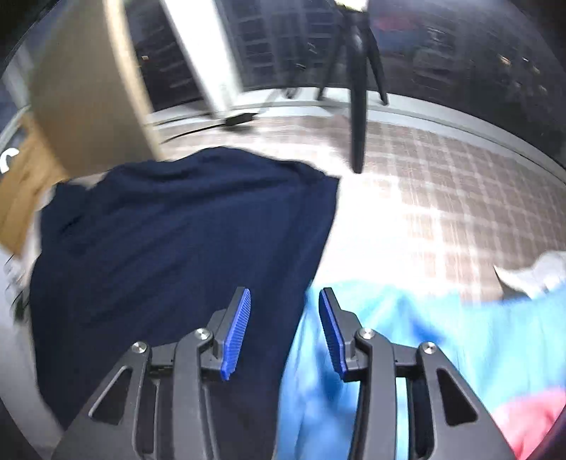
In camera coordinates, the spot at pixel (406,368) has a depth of 2.3 inches.
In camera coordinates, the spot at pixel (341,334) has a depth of 3.0 inches.
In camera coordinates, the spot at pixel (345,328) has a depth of 3.1 inches.
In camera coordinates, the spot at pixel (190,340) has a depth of 2.7 inches.
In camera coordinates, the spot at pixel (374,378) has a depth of 2.0 inches.
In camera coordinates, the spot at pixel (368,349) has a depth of 2.6 inches.
